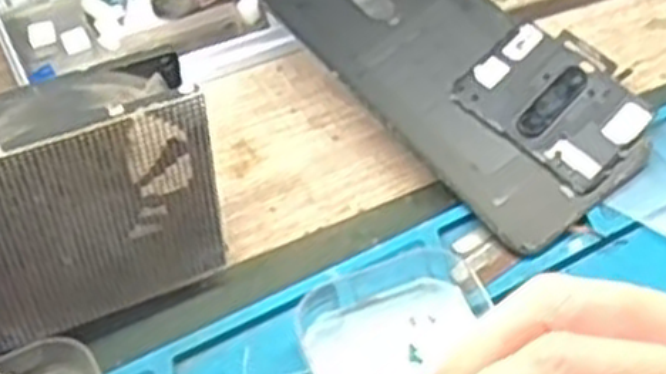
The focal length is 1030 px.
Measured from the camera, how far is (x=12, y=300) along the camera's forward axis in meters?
0.327

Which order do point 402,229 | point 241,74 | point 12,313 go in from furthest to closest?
point 241,74, point 402,229, point 12,313

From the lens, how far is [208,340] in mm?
342

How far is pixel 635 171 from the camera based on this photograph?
0.382 meters

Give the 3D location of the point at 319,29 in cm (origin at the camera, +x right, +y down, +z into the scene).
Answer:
(-0.5, -6.4, 41.6)

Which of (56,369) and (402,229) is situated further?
(402,229)

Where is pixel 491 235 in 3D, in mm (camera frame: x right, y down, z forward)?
(57, 18, 370)

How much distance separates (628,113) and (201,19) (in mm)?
188

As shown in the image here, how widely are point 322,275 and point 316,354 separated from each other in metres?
0.033

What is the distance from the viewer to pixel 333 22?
1.373 ft

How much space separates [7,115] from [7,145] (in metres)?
0.011

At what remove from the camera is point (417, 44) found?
1.355 feet

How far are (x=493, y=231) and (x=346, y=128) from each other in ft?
0.270

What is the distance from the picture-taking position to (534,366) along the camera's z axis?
7.93 inches

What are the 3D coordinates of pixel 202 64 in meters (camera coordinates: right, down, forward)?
(-0.056, -0.053, 0.448)

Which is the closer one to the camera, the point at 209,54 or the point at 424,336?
the point at 424,336

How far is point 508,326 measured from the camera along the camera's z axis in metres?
0.224

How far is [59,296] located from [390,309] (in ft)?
0.352

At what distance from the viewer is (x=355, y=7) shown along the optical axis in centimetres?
42.3

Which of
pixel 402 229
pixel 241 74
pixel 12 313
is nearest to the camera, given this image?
pixel 12 313

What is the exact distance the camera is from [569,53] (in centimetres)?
40.4

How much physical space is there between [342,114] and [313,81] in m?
0.023

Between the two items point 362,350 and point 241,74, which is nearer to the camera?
point 362,350
